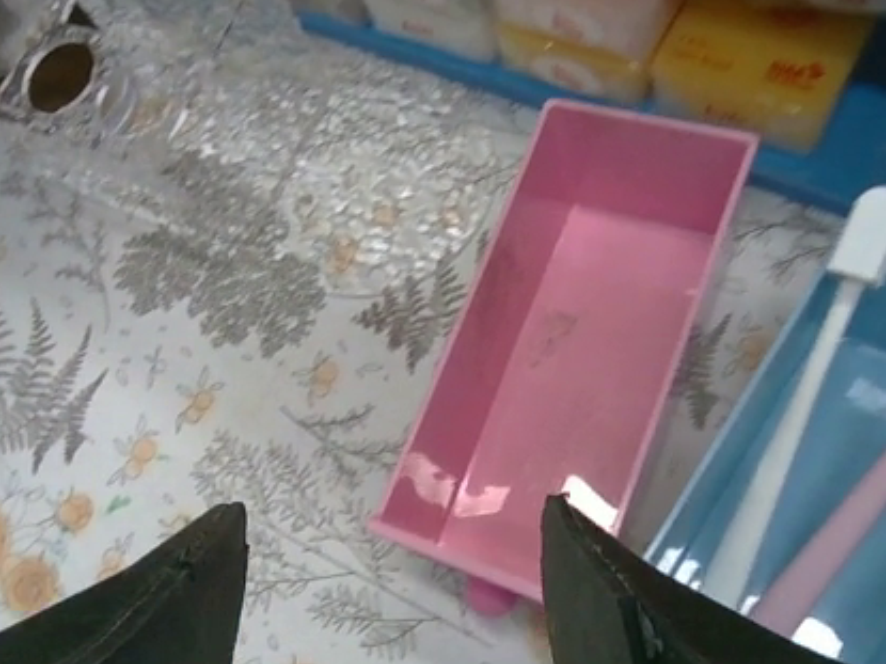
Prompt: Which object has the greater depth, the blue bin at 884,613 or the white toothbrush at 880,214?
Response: The blue bin.

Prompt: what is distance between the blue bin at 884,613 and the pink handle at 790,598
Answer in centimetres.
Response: 4 centimetres.

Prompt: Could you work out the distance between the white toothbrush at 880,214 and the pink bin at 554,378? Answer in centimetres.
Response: 14 centimetres.

